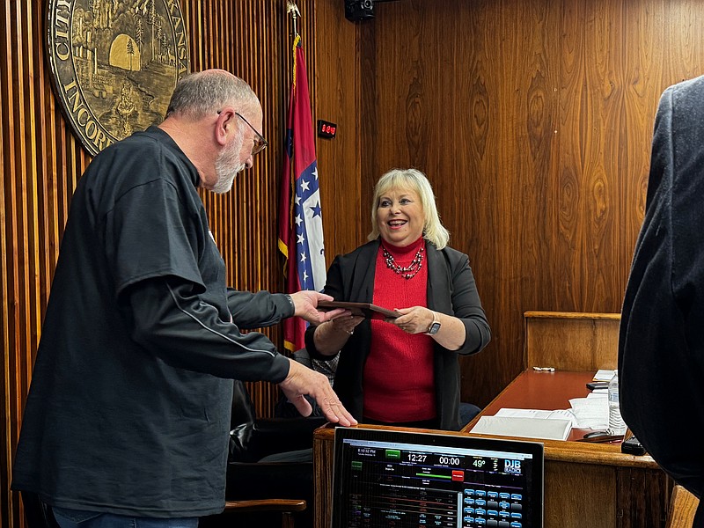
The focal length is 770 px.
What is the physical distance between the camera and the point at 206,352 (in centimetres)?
158

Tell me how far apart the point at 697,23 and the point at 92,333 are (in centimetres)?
469

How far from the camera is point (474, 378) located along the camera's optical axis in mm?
5441

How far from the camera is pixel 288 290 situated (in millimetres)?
4391

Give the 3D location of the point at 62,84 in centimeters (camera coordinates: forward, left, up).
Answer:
(272, 102, 63)

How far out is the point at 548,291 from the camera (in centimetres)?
532

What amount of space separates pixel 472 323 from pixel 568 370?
190cm

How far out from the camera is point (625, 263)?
203 inches

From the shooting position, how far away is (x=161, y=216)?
5.19ft

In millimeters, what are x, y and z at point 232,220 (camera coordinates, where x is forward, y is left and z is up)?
(3980, 615, 225)

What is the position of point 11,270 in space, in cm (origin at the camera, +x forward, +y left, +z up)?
(254, 112, -2)

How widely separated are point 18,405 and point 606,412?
7.11ft

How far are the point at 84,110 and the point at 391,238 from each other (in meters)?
1.24

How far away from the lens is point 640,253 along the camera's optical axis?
0.70 metres

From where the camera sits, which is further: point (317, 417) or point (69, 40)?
point (317, 417)

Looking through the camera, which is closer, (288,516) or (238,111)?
(238,111)

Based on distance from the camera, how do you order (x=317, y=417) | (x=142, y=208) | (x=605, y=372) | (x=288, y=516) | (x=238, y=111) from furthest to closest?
(x=605, y=372), (x=317, y=417), (x=288, y=516), (x=238, y=111), (x=142, y=208)

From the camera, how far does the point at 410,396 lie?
2.81 meters

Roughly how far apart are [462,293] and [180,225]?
62.0 inches

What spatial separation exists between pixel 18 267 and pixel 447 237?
162cm

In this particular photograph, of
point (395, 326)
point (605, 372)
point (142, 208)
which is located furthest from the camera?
point (605, 372)

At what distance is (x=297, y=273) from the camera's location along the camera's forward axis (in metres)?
4.38

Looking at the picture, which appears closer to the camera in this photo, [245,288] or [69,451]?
[69,451]
